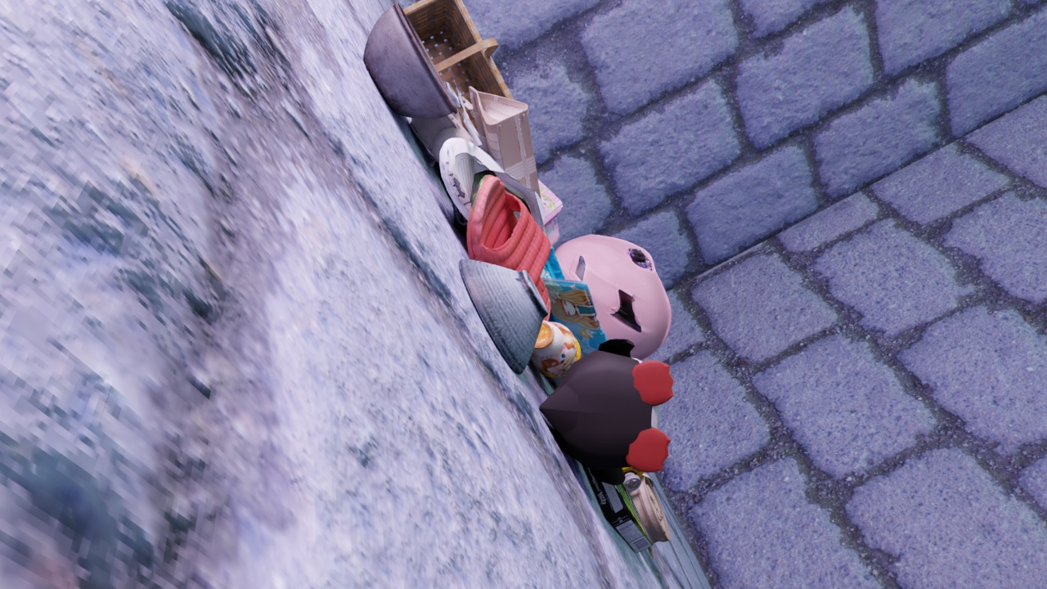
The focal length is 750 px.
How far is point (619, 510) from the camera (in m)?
0.927
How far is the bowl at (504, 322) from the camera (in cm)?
79.2
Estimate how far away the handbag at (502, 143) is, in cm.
109.5
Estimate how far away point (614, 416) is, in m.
0.806
